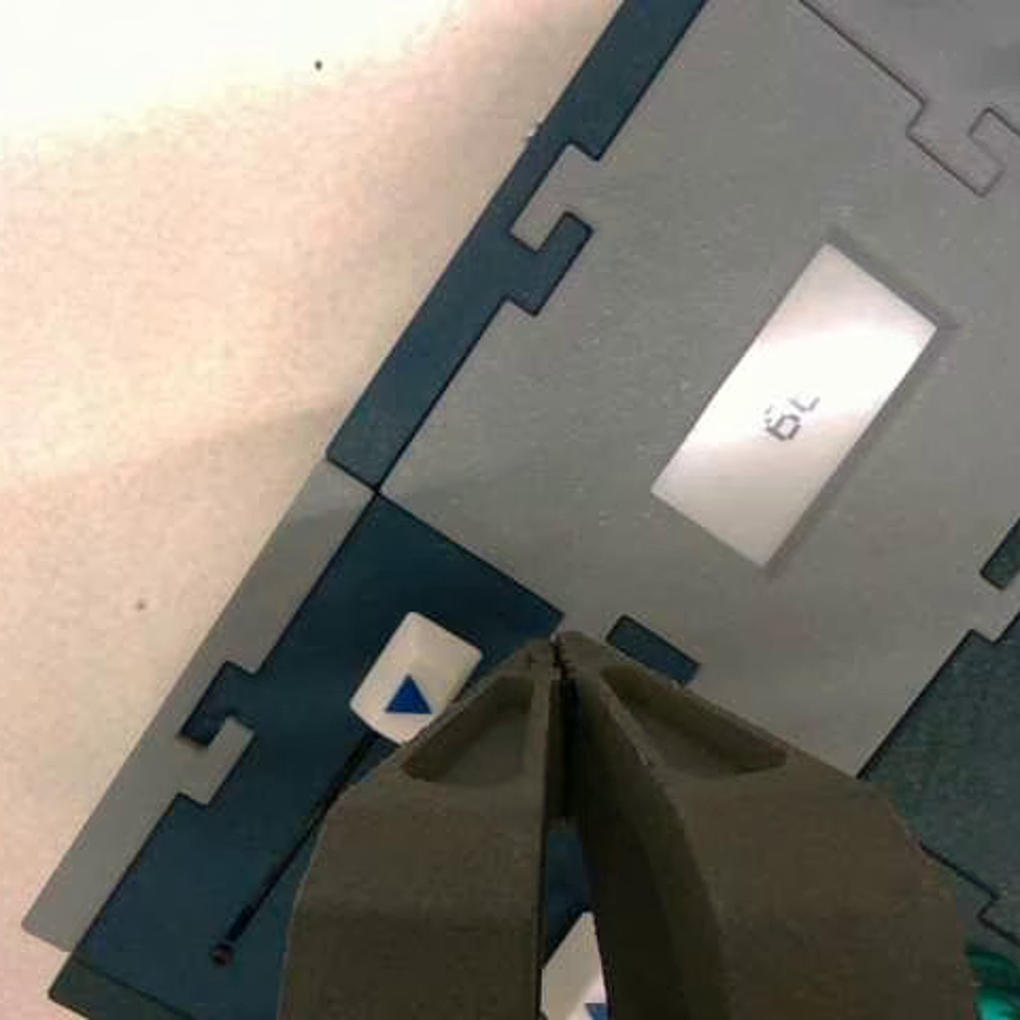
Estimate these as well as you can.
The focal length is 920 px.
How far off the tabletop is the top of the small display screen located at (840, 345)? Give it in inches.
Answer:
Measured up from the tabletop, the highest point of the small display screen located at (840, 345) is at 3.4 inches.
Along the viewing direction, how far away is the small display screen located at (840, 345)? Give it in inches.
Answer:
The camera sees the small display screen located at (840, 345) at a depth of 5.9 inches.
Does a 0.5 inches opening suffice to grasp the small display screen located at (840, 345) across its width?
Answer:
No
